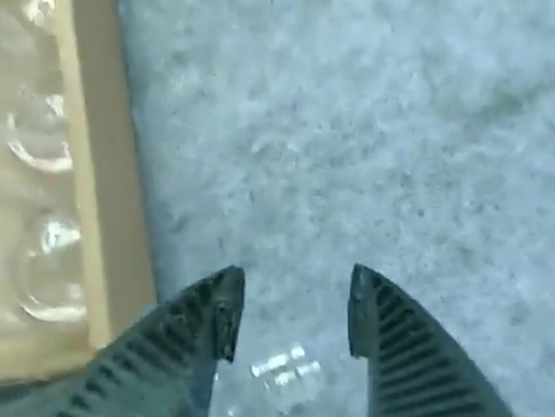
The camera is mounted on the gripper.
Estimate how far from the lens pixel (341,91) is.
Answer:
182 millimeters.
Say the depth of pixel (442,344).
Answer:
102 millimeters.
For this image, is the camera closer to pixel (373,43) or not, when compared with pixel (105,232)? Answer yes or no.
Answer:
No.
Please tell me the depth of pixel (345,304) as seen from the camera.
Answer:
174 millimeters.
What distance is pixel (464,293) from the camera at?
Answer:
169 millimeters.
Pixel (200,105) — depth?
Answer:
190 millimeters.
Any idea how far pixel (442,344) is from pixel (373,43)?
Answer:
111 millimeters.
